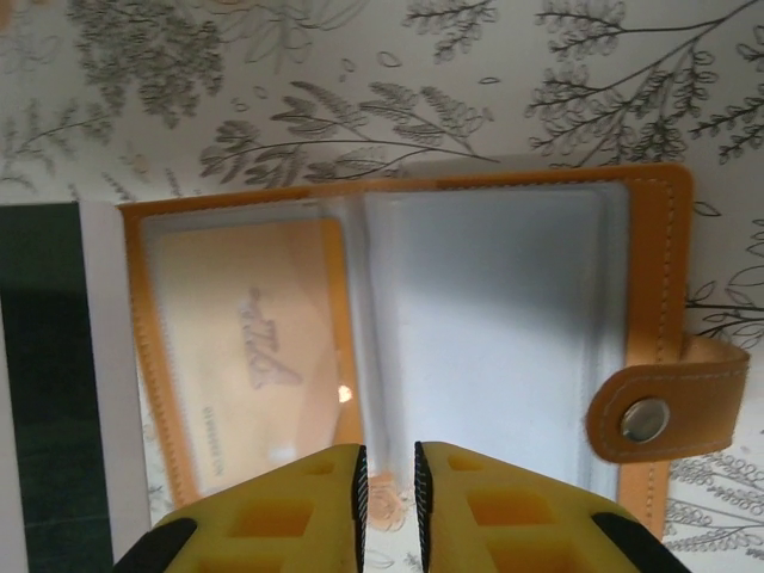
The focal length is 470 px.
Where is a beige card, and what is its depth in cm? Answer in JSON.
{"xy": [242, 295], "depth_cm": 13.9}
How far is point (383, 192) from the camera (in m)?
0.135
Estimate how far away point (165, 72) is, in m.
0.168
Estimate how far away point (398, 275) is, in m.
0.133
